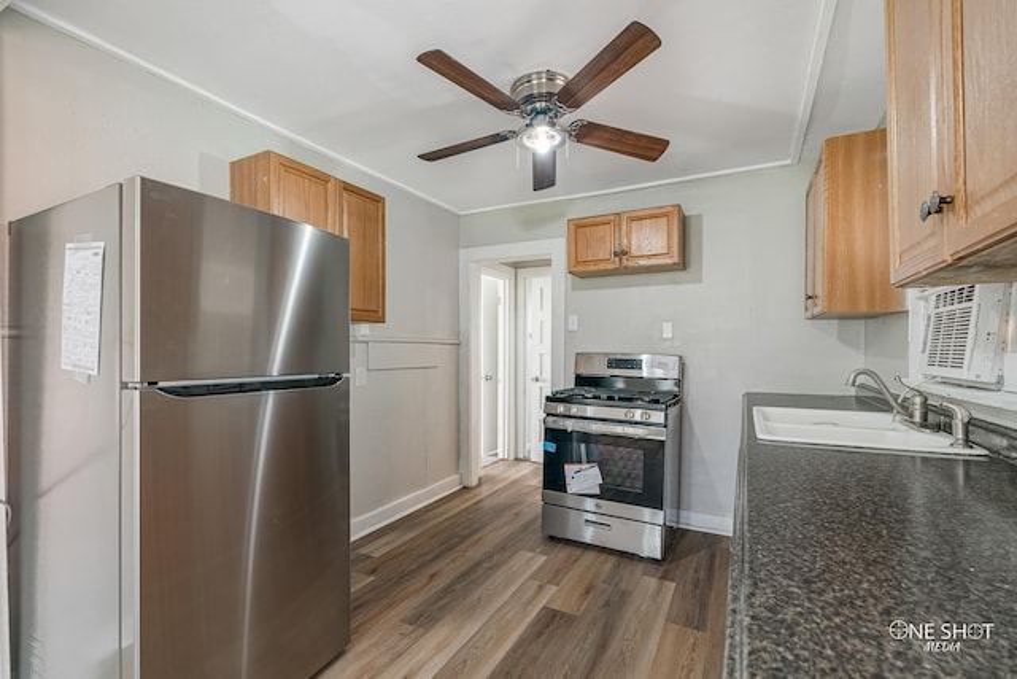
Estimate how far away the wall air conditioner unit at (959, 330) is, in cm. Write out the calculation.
Edge pixels: (971, 284), (972, 387)
True span ~ 30.4 cm
Apparent span = sqrt((972 - 971)**2 + (387 - 284)**2) = 103 px
Focal length ~ 460 px
Distance from the camera = focal length * true span / apparent span = 460 * 30.4 / 103 = 135.8 cm
